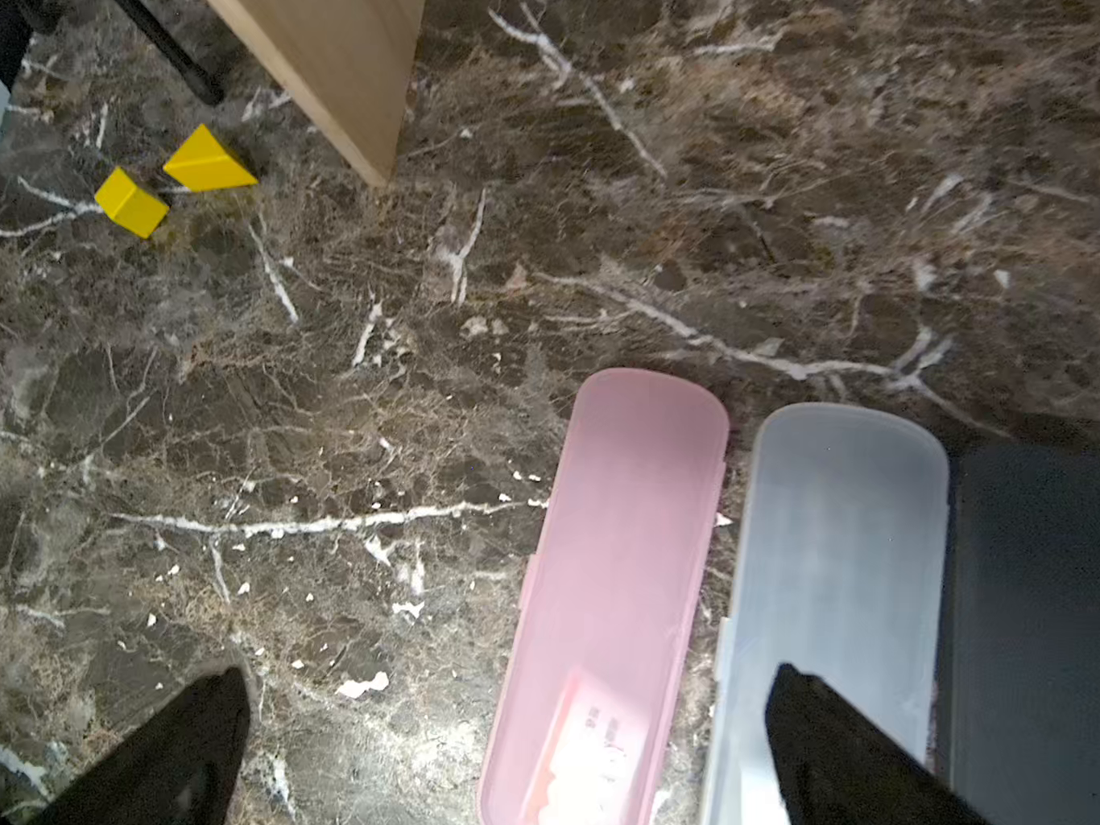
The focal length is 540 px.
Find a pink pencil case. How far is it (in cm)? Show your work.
Location: (612, 579)
Edge pixels: (520, 601), (688, 637)
Size in pixels = sqrt((688 - 520)^2 + (637 - 601)^2) = 172 px
Actual size: about 7.7 cm
Depth = focal length * actual size / size in pixels = 540 * 7.7 / 172 = 24.2 cm
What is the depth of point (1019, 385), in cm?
23.8
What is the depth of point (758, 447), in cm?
25.0
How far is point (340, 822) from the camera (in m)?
0.280
